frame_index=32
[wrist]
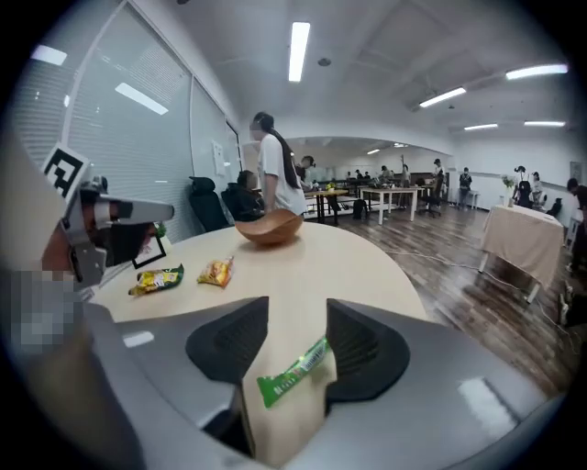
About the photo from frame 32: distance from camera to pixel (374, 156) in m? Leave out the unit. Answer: 3.79
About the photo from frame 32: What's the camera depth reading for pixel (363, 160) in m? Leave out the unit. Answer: 3.85
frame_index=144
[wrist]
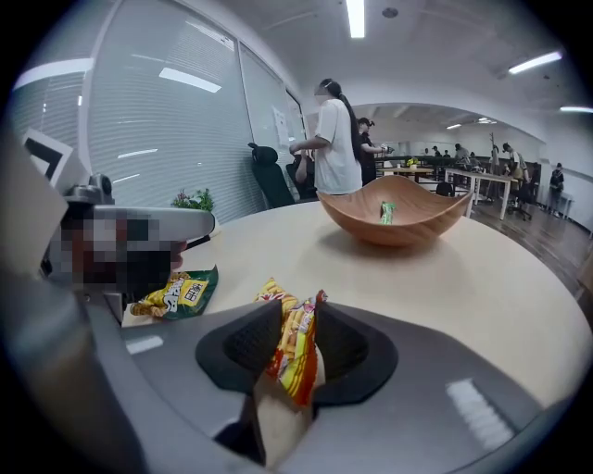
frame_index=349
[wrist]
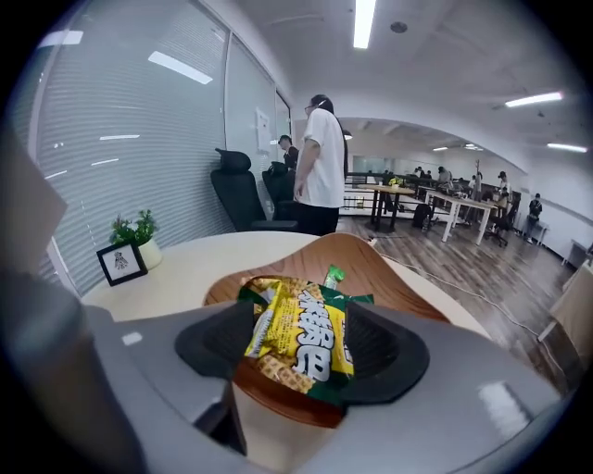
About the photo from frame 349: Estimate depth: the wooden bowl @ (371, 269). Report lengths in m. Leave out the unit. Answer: 0.20
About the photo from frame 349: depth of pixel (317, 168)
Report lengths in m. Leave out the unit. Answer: 0.82
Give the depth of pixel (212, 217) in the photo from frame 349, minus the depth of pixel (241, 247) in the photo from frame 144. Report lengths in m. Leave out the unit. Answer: 0.56
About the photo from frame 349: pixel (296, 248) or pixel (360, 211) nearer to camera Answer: pixel (296, 248)
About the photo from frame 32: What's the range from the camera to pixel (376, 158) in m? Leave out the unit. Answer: 3.81
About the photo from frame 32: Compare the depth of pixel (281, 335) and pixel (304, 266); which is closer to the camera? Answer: pixel (281, 335)
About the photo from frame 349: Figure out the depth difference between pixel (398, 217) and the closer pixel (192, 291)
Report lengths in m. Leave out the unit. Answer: 2.55
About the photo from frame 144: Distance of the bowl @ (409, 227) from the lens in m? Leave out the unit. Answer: 0.13
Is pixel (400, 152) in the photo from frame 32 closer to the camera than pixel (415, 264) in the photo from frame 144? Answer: No.
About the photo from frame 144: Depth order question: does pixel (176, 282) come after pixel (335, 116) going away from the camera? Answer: No.
